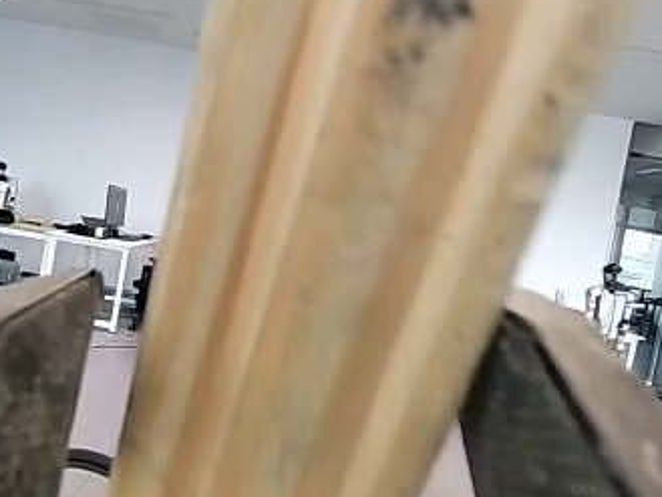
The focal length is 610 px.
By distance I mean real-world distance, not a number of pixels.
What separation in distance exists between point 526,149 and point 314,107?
0.025 meters

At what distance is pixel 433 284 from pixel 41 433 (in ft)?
0.172

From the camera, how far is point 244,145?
7.6cm

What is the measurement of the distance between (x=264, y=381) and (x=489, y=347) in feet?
0.094

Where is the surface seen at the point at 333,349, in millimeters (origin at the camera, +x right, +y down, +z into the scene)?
(0, 12, 76)

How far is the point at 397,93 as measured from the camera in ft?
0.235

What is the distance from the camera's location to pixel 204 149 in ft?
0.255

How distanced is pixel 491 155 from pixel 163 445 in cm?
5.8

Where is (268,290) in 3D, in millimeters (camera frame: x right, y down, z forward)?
(-8, 6, 80)

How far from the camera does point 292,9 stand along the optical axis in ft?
0.235

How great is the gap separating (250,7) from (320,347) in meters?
0.043

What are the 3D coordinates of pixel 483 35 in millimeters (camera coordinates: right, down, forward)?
(17, -24, 70)

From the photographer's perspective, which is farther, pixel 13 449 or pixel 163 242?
pixel 163 242

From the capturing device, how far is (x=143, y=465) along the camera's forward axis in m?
0.085

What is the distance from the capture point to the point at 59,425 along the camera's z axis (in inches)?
3.18

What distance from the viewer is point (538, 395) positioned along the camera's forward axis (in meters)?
0.071

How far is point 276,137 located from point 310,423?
36 millimetres

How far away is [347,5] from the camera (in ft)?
0.229

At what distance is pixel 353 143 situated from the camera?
7.3 centimetres
